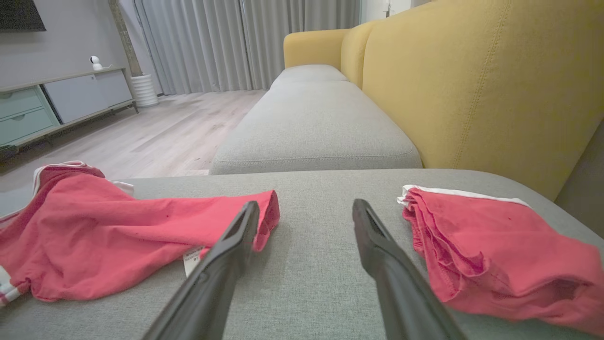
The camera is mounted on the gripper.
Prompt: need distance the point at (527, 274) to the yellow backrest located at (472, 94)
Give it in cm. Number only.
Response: 40

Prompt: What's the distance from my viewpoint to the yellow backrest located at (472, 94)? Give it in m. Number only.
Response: 0.44

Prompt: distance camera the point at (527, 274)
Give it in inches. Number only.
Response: 7

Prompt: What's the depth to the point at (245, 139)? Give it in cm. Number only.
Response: 63

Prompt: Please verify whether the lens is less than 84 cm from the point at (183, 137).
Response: No

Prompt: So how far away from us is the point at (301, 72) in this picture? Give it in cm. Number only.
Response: 192

